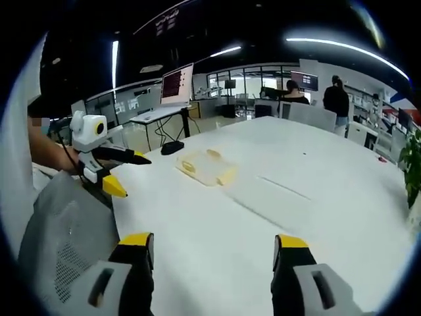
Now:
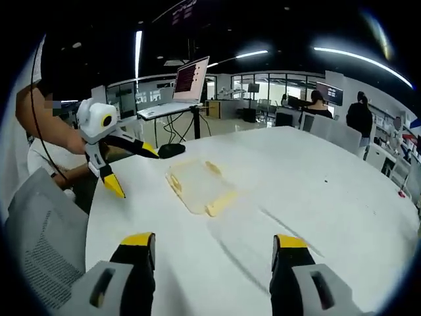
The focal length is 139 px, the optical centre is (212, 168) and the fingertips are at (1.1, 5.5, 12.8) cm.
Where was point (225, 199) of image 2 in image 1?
[230, 173]
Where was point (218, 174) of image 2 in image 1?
[219, 157]
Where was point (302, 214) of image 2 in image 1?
[292, 176]
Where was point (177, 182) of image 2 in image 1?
[191, 165]
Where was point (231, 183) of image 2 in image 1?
[232, 162]
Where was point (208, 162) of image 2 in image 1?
[209, 150]
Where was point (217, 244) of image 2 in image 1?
[232, 201]
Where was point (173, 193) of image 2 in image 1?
[187, 176]
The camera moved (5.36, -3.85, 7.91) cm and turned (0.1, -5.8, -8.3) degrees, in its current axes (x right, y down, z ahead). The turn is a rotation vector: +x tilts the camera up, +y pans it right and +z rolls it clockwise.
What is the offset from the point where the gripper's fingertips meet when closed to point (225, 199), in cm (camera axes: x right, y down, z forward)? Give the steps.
In image 1: (230, 173)
Lens distortion: small
With the camera's turn undone = (230, 173) rotated by (-0.1, 5.8, 8.3) degrees = (244, 177)
Disparity in y = 177 − 199 = -22 px
Pixels from centre = 177 − 168 = 9 px
Depth = (focal length × move down − pixels from centre × move ahead) / disparity = (139 × (-3.85) − 9 × 7.91) / (-22) = (-535.15 − 71.19) / (-22) = -606.34 / (-22) = 27.6 cm
Right of the camera = (x − centre x) × depth / focal length = (225 − 212) × 27.6 / 139 = 2.6 cm
Down from the camera = (y − centre y) × depth / focal length = (199 − 168) × 27.6 / 139 = 6.2 cm
Offset = (right, down, depth) − fingertips = (2.6, 6.2, 27.6) − (1.1, 5.5, 12.8) = (1.5, 0.7, 14.8) cm
Is that point where the fingertips would close? no
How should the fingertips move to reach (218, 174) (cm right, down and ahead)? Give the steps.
In image 1: (219, 157)
Lens distortion: small
With the camera's turn undone = (219, 157) rotated by (-0.1, 5.8, 8.3) degrees = (235, 159)
Disparity in x = 235 − 218 = 17 px
Pixels from centre = 235 − 212 = 23 px
Depth = (focal length × move right − pixels from centre × move ahead) / disparity = (139 × 5.36 − 23 × 7.91) / 17 = (745.04 − 181.93) / 17 = 563.11 / 17 = 33.1 cm
Right of the camera ≈ 1.6 cm
Down from the camera ≈ 1.3 cm
Offset = (right, down, depth) − fingertips = (1.6, 1.3, 33.1) − (1.1, 5.5, 12.8) = (0.5, -4.2, 20.3) cm
Is that point where the fingertips would close? no
